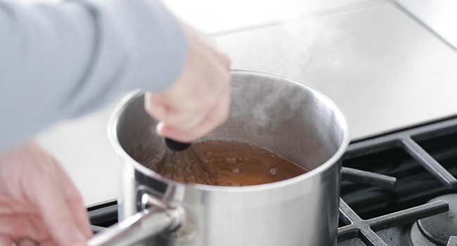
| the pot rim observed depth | 991 mm |
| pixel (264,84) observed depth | 1146 mm |
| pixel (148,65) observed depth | 950 mm |
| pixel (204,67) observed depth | 992 mm |
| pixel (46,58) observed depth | 907 mm |
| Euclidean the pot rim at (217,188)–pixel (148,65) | 117 mm |
